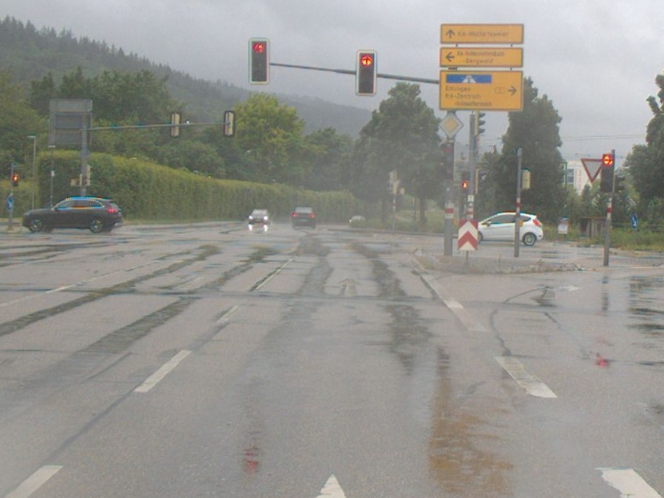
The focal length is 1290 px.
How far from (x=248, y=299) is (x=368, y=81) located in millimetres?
20024

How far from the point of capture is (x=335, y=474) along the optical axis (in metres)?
7.51

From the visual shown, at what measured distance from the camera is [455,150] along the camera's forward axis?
108 feet

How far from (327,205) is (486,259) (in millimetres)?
6321

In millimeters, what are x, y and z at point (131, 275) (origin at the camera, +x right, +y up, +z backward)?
(-4003, -495, -26114)

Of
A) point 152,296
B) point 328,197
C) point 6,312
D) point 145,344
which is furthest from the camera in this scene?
point 328,197

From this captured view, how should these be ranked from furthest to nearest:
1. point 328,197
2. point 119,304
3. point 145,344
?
1. point 328,197
2. point 119,304
3. point 145,344

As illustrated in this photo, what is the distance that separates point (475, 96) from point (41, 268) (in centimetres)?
1611

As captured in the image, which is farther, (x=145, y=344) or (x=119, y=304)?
(x=119, y=304)

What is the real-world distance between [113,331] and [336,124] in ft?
82.9

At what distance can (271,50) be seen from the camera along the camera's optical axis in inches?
1573

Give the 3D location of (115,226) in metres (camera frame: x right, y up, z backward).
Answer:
(-10.28, 1.01, -61.98)

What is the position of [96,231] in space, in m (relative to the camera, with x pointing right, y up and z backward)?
(-11.19, 0.79, -62.10)

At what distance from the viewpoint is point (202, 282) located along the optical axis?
2451cm

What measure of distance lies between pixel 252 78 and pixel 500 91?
7.70 meters

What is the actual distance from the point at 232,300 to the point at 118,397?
10543 millimetres

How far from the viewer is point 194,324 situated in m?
16.3

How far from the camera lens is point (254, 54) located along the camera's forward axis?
1573 inches

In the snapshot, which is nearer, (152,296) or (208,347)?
(208,347)

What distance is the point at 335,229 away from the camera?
4022 cm

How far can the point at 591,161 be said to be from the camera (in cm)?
3937

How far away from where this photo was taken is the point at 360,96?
40.0 m

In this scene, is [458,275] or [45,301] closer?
[45,301]
